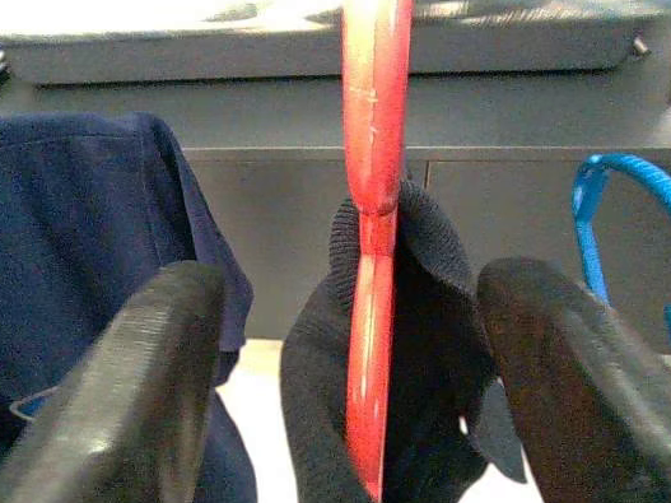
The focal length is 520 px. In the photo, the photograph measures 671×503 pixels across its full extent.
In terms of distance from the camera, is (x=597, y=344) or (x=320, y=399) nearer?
(x=597, y=344)

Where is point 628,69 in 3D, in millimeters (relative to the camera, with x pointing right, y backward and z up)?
(338, -606, 211)

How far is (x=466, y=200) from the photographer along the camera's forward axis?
53.3 centimetres

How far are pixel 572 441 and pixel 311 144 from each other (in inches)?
18.53

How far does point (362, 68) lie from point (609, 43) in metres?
0.598

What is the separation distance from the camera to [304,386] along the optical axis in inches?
4.38

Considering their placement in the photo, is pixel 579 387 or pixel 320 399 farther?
pixel 320 399

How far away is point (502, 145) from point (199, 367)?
0.473m

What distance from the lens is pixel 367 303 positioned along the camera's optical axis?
0.331 feet

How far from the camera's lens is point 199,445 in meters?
0.081

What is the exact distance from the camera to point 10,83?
0.706m

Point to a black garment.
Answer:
(320, 375)

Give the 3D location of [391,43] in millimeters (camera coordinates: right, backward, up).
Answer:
(9, -81, 32)

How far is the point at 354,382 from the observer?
0.327 feet

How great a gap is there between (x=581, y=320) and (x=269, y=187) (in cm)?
49.3

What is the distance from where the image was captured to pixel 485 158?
1.645 ft

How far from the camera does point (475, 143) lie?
0.503 meters

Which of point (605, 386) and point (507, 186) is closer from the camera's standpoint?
point (605, 386)
